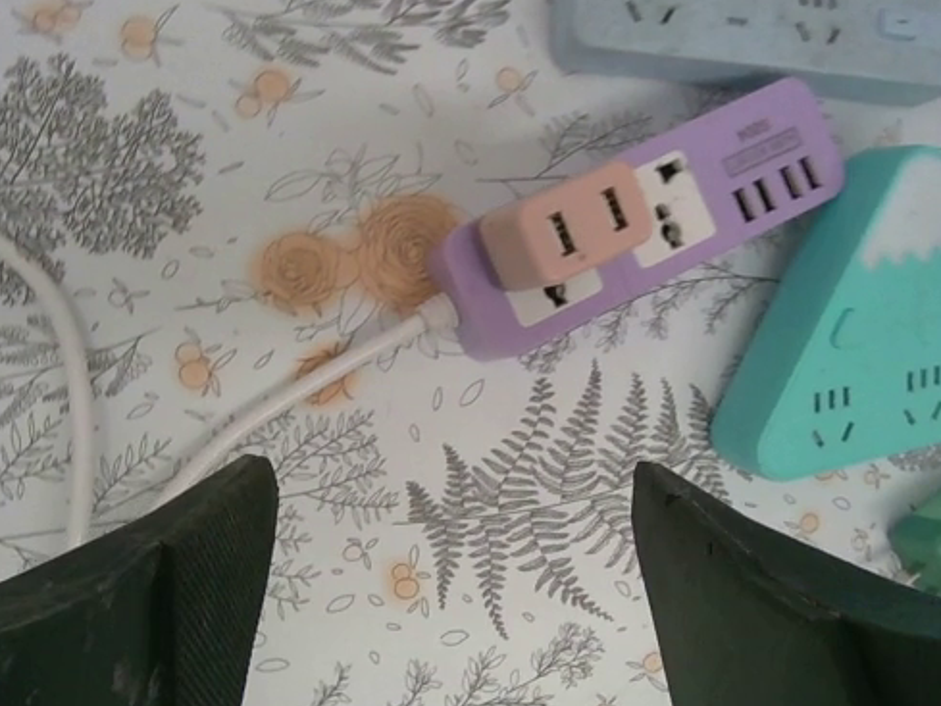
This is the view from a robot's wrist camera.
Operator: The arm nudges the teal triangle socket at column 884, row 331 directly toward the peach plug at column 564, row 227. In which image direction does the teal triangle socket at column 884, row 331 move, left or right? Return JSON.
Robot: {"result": "left"}
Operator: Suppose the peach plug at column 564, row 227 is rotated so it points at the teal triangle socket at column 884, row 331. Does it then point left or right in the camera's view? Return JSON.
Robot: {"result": "right"}
